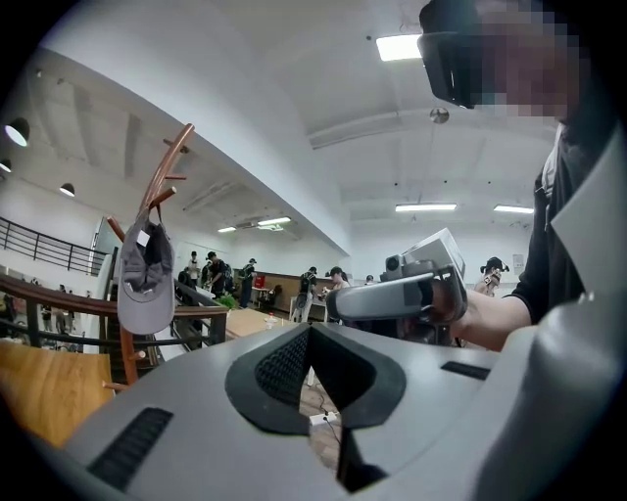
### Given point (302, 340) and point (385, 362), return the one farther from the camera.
point (302, 340)

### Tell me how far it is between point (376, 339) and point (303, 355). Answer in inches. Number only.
1.6

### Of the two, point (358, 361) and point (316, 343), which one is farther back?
point (316, 343)

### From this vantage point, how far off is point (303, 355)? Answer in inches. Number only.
2.9

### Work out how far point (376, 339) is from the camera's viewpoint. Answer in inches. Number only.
2.4

